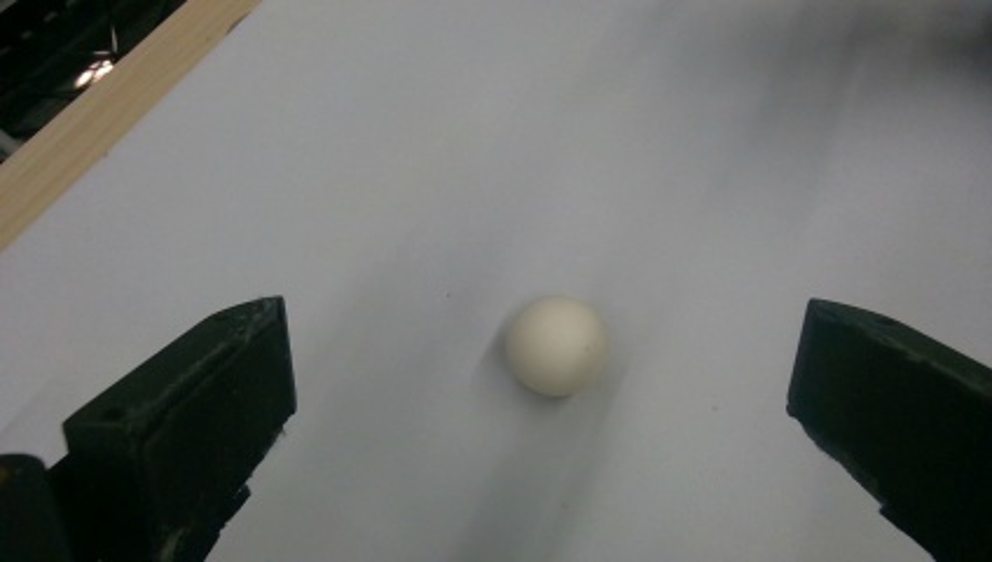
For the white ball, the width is 39 mm.
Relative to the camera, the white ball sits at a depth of 187 mm.
